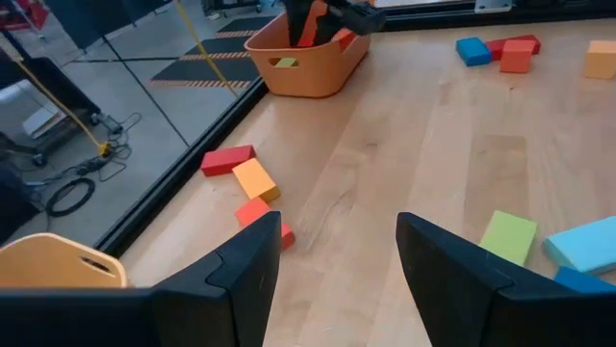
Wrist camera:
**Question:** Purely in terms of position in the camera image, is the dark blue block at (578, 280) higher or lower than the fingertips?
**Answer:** In the camera image, the dark blue block at (578, 280) appears lower than the fingertips.

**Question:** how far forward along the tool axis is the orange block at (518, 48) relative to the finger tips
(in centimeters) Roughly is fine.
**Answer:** Around 31 centimeters to go.

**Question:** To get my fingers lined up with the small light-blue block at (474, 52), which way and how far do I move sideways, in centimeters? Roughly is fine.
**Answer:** 21 centimeters right, roughly.

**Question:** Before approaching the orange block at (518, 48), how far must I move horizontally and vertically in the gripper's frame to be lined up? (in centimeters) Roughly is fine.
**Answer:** The gripper should go 24 centimeters right and 7 centimeters up.

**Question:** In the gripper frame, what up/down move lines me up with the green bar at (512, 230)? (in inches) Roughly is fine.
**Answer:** For the arm to point straight at the green bar at (512, 230), its up/down shift in the tool frame is 2 inches down.

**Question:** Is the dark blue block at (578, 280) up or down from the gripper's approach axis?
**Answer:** Go down.

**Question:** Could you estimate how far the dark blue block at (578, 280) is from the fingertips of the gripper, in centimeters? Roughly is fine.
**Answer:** roughly 17 centimeters

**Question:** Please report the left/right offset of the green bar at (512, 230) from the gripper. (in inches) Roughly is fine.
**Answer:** 5 inches right, approximately.

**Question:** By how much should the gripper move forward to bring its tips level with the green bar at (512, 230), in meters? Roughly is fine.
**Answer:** Roughly 0.10 meters ahead of the tips.

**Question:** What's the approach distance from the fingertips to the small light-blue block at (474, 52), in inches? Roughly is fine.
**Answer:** Roughly 14 inches.

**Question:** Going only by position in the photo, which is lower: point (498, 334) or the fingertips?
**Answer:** Point (498, 334) is lower in the photo.

